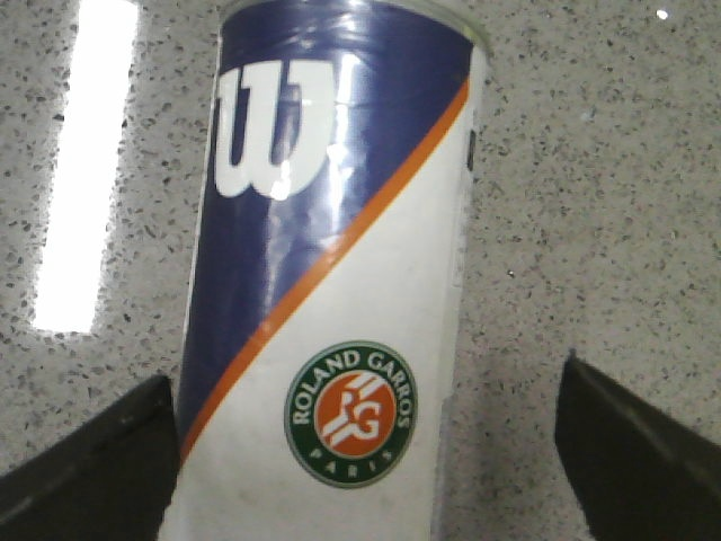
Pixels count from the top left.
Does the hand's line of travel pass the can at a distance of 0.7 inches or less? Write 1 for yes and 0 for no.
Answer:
0
